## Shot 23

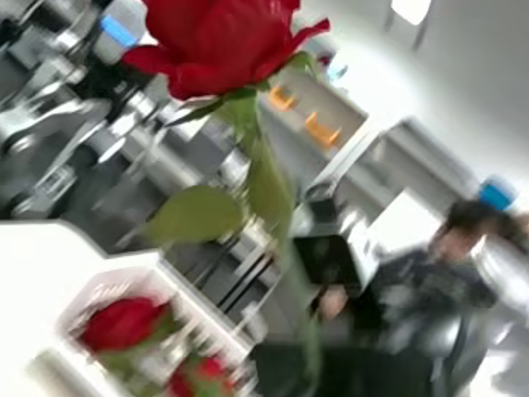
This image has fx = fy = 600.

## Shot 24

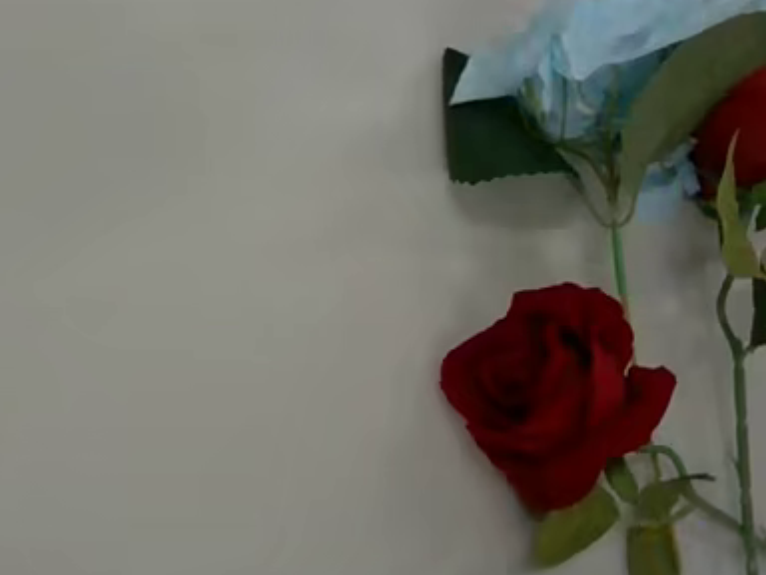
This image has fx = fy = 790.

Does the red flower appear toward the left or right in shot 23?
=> left
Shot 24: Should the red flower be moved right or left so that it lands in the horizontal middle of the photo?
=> left
